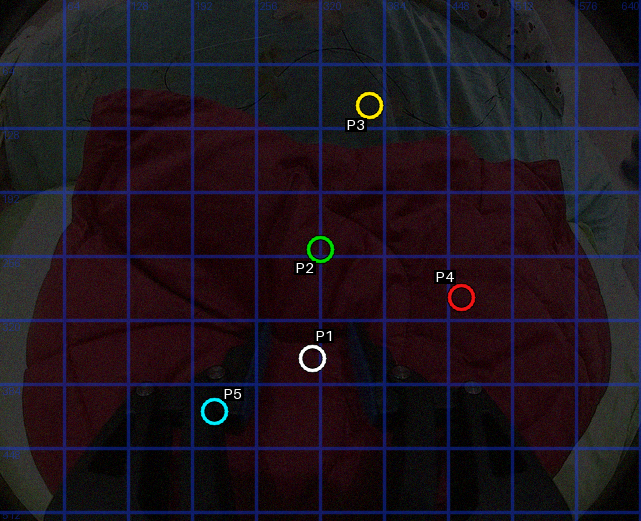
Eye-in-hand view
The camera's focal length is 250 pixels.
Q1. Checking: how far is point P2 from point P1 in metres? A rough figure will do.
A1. 0.05 m

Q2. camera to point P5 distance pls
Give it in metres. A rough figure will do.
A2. 0.06 m

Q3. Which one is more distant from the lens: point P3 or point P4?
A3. point P3

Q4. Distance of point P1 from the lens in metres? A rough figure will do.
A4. 0.11 m

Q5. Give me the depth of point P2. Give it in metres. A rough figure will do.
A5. 0.12 m

